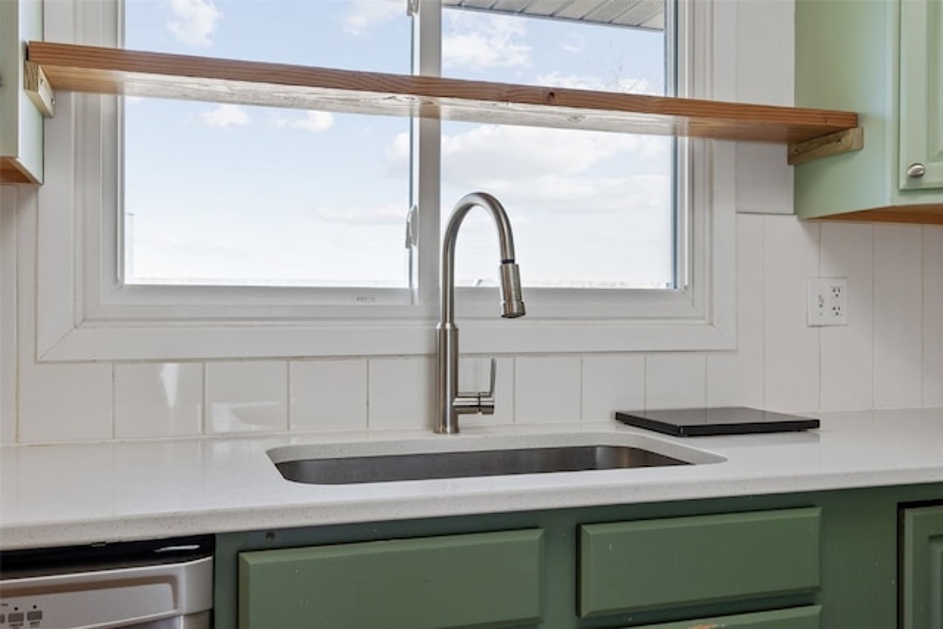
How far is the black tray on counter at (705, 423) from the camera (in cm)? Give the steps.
Edge pixels: (625, 424), (812, 417)
Actual size ≈ 34.9 cm
Apparent size = √((812 − 625)² + (424 − 417)²) = 187 px
Focal length ≈ 840 px
Distance from the camera = focal length × actual size ÷ apparent size = 840 × 34.9 ÷ 187 = 156.8 cm
